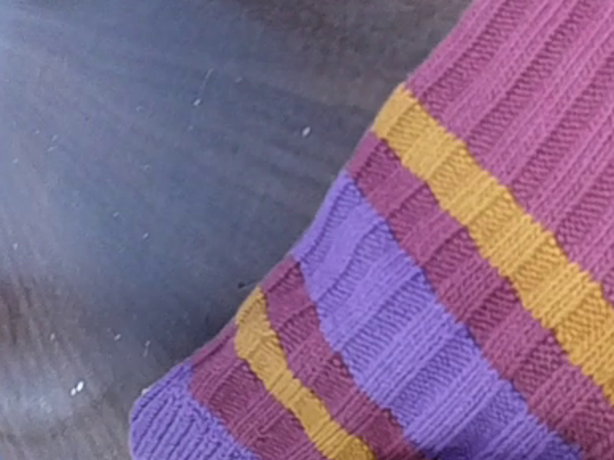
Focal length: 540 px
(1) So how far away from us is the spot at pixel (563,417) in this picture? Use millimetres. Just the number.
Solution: 70
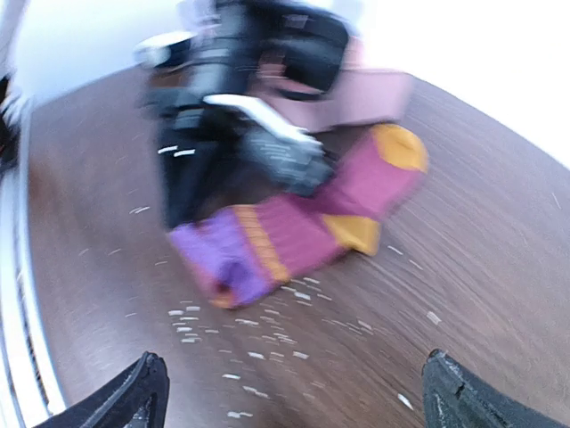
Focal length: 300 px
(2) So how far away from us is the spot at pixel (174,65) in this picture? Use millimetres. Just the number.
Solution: 500
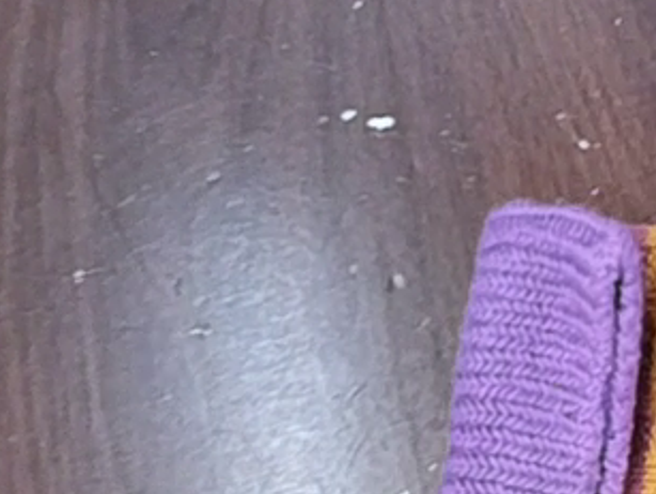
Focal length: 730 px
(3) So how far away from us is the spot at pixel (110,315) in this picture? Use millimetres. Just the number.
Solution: 140
